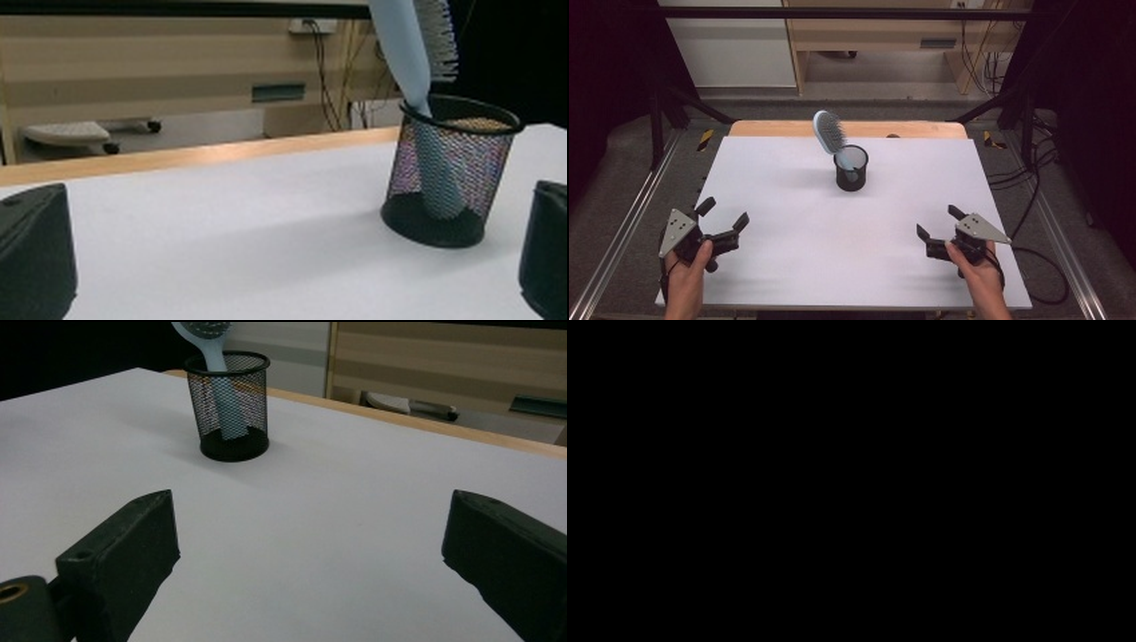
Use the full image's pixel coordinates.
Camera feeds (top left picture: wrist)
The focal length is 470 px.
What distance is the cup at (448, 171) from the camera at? That's 34.8 cm.
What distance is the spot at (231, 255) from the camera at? That's 33.1 cm.
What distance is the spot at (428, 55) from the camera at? That's 32.5 cm.
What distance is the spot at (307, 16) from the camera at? That's 126.7 cm.
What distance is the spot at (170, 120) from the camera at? That's 244.7 cm.
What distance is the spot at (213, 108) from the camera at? That's 162.7 cm.
